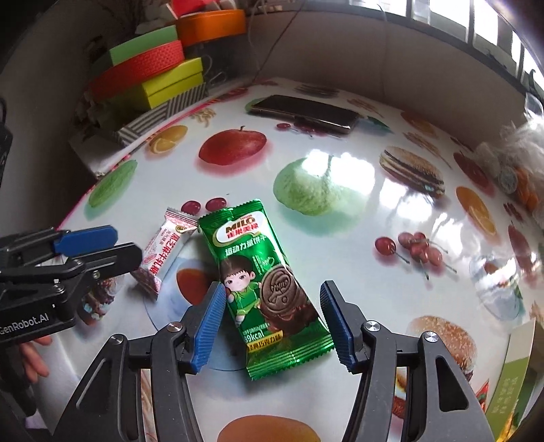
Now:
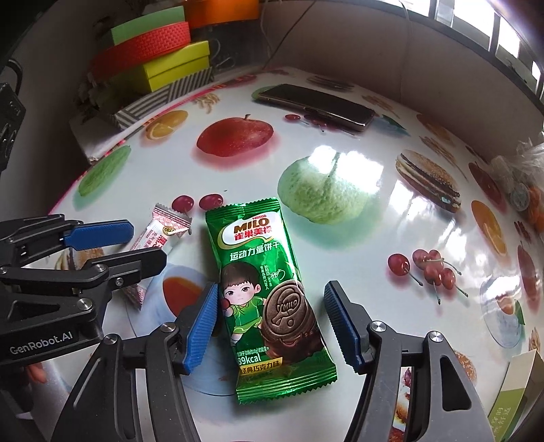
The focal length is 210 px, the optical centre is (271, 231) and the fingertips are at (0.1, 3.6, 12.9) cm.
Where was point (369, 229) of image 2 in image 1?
[355, 217]
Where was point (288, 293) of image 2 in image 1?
[279, 275]
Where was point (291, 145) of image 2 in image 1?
[283, 150]
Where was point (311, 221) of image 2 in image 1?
[304, 214]
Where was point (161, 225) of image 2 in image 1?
[173, 224]
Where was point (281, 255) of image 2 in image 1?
[269, 245]
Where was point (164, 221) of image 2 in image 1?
[175, 221]
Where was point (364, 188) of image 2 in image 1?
[349, 182]
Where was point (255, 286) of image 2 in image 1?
[250, 274]
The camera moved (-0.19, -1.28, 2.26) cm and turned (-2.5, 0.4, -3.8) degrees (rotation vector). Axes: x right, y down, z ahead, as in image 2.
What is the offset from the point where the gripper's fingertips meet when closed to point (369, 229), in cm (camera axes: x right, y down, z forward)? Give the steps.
Match in image 1: (355, 217)
Lens distortion: small
Without the rotation = (355, 217) rotated by (2.5, -0.4, 3.8) degrees = (355, 213)
Shift in y = 213 - 229 = -16 px
Pixels from centre = 213 - 231 = -18 px
Depth = (focal length · move down - pixels from centre · move ahead) / shift = (210 · (-1.28) - (-18) · 2.26) / (-16) = (-268.8 - (-40.68)) / (-16) = -228.12 / (-16) = 14.3 cm
Right of the camera ≈ 7.3 cm
Down from the camera ≈ -0.2 cm
Offset = (right, down, depth) - fingertips = (7.3, -0.2, 14.3) - (0.1, 3.6, 12.9) = (7.2, -3.8, 1.4) cm
Would the fingertips close on that exact spot? no
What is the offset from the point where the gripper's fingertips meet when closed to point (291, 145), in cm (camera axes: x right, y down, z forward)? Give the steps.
Match in image 1: (283, 150)
Lens distortion: small
Without the rotation = (283, 150) rotated by (2.5, -0.4, 3.8) degrees = (287, 140)
Shift in y = 140 - 145 = -5 px, too small to triangulate
Depth ≈ 19.8 cm
Right of the camera ≈ 2.0 cm
Down from the camera ≈ -8.7 cm
Offset = (right, down, depth) - fingertips = (2.0, -8.7, 19.8) - (0.1, 3.6, 12.9) = (1.9, -12.3, 6.9) cm
Would the fingertips close on that exact spot? no
